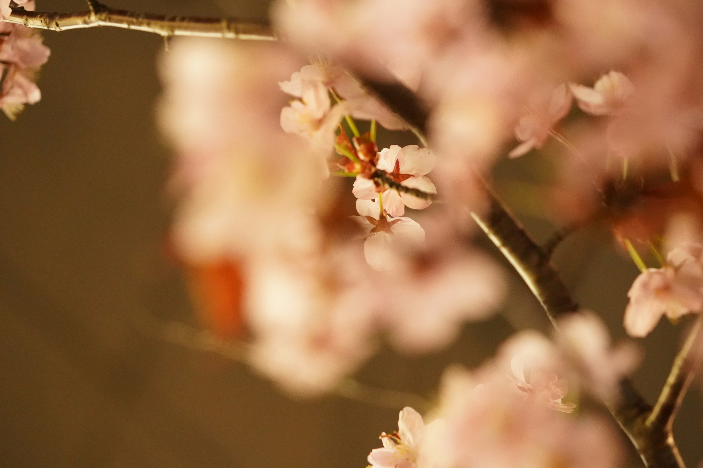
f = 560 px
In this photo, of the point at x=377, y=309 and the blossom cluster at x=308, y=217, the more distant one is the point at x=377, y=309.
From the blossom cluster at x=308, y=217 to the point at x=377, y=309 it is 6.3 cm.
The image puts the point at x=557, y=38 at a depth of 19.3 cm.
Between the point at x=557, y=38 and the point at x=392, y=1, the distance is 6.0 cm.
